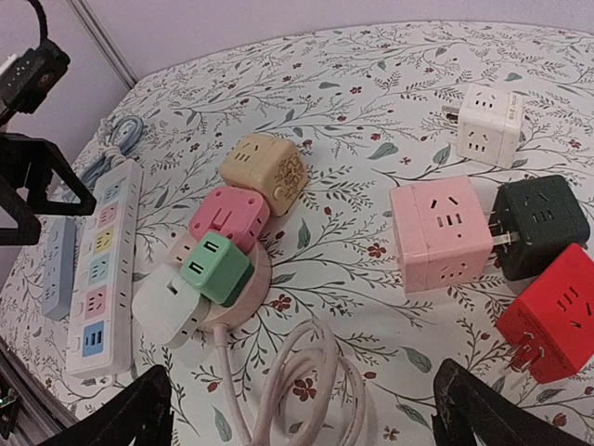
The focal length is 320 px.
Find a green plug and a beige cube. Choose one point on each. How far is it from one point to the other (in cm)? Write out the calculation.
Green plug: pixel (217, 268), depth ≈ 20.3 cm
Beige cube: pixel (264, 164), depth ≈ 26.6 cm
Gap across the image ≈ 8.3 cm
Depth gap = 26.6 − 20.3 = 6.3 cm
Total distance = √(gap across the image² + depth gap²) = √(8.3² + 6.3²) = 10.4 cm
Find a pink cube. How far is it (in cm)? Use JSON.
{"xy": [444, 241], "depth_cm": 17.7}
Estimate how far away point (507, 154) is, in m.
0.23
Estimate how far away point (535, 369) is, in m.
0.15
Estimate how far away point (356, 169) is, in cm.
30.9
